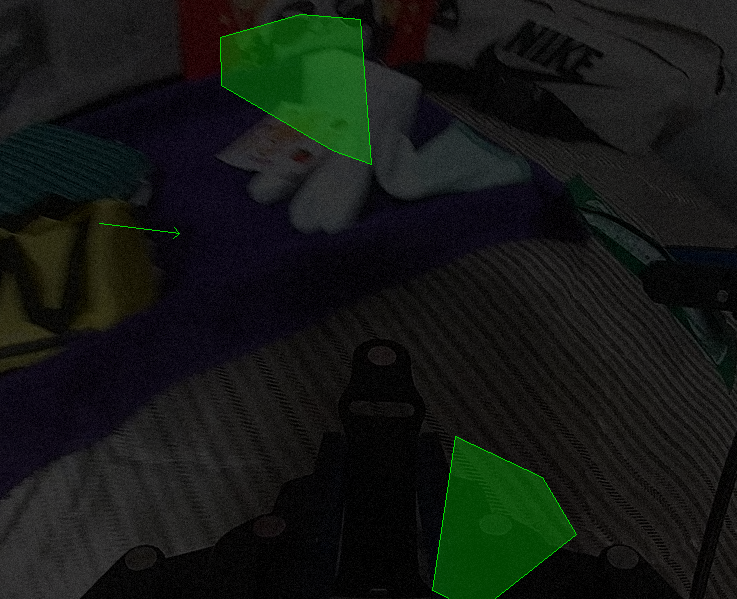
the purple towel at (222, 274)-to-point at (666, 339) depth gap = 56 mm
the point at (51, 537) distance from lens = 105 mm
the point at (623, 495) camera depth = 142 mm
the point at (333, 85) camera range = 255 mm
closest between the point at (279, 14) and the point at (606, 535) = the point at (606, 535)
